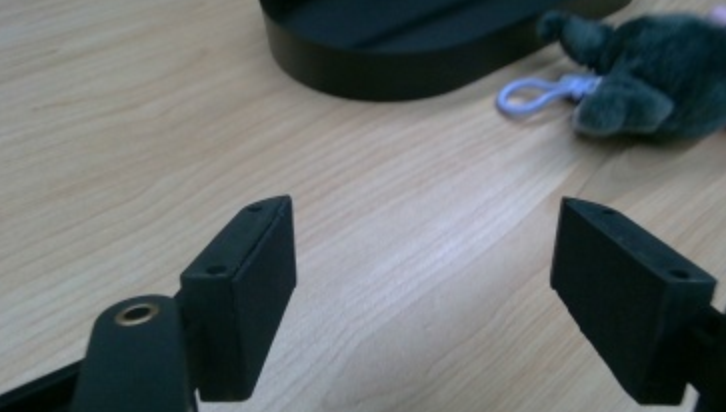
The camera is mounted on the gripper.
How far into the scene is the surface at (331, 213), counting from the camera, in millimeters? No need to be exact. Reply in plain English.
188mm or so.

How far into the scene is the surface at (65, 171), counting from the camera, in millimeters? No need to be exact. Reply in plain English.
208mm or so.

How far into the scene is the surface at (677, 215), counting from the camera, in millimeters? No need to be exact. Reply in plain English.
180mm or so.

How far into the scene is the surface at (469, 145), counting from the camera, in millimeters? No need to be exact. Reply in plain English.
211mm or so.

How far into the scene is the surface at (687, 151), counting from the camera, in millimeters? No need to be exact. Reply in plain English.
204mm or so.

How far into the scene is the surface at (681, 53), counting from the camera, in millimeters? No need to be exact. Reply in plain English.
178mm or so.

